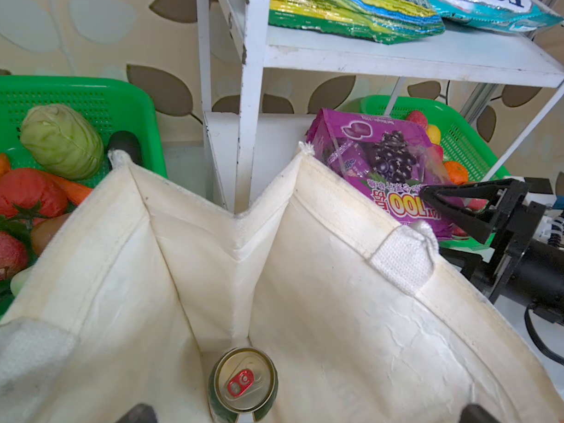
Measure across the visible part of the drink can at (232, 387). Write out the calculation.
Actual size ≈ 6.0 cm
Edges: (209, 378), (272, 404)
Apparent size = √((272 - 209)² + (404 - 378)²) = 68 px
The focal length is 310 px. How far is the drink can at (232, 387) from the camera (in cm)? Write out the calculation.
Distance = focal length · actual size / apparent size = 310 · 6.0 / 68 = 27.4 cm
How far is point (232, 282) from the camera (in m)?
0.22
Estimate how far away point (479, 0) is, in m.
0.24
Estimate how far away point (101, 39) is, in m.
0.45
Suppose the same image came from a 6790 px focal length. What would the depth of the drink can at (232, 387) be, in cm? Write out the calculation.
Distance = focal length · actual size / apparent size = 6790 · 6.0 / 68 = 599.1 cm
